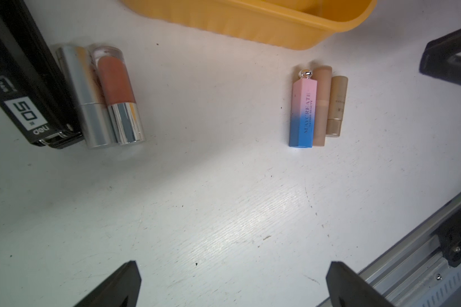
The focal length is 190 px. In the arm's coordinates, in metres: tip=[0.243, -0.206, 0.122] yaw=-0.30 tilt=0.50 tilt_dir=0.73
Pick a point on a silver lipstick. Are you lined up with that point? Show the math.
Silver lipstick: at (84, 96)
Going straight down, the gripper lands at: (211, 210)
Gap right in the picture ~ -0.102 m
Gap up in the picture ~ 0.100 m
Picture right, in the arm's axes = (cos(yaw), sin(yaw)) = (cos(-0.30), sin(-0.30)) = (0.955, -0.296)
Picture up, in the arm's axes = (-sin(yaw), cos(yaw)) = (0.296, 0.955)
Move = gap right * picture right + gap up * picture up = -0.102 * (0.955, -0.296) + 0.100 * (0.296, 0.955) = (-0.068, 0.126) m
Goal = tip + move = (0.243, -0.206) + (-0.068, 0.126) = (0.175, -0.080) m
Length of the move = sqrt((-0.068)**2 + 0.126**2) = 0.143 m
Lined up (within 0.02 m)? 0.143 >= 0.02, so no
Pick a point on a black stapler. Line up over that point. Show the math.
Black stapler: at (18, 87)
Going straight down, the gripper lands at: (211, 210)
Gap right in the picture ~ -0.130 m
Gap up in the picture ~ 0.098 m
Picture right, in the arm's axes = (cos(yaw), sin(yaw)) = (cos(-0.30), sin(-0.30)) = (0.955, -0.296)
Picture up, in the arm's axes = (-sin(yaw), cos(yaw)) = (0.296, 0.955)
Move = gap right * picture right + gap up * picture up = -0.130 * (0.955, -0.296) + 0.098 * (0.296, 0.955) = (-0.095, 0.132) m
Goal = tip + move = (0.243, -0.206) + (-0.095, 0.132) = (0.148, -0.074) m
Length of the move = sqrt((-0.095)**2 + 0.132**2) = 0.163 m
Lined up before the move (within 0.02 m)? 0.163 >= 0.02, so no
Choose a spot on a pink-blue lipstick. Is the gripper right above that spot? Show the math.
Pink-blue lipstick: at (302, 113)
Going straight down, the gripper lands at: (211, 210)
Gap right in the picture ~ 0.097 m
Gap up in the picture ~ 0.098 m
Picture right, in the arm's axes = (cos(yaw), sin(yaw)) = (cos(-0.30), sin(-0.30)) = (0.955, -0.296)
Picture up, in the arm's axes = (-sin(yaw), cos(yaw)) = (0.296, 0.955)
Move = gap right * picture right + gap up * picture up = 0.097 * (0.955, -0.296) + 0.098 * (0.296, 0.955) = (0.122, 0.065) m
Goal = tip + move = (0.243, -0.206) + (0.122, 0.065) = (0.365, -0.141) m
Length of the move = sqrt(0.122**2 + 0.065**2) = 0.138 m
Lined up (within 0.02 m)? 0.138 >= 0.02, so no
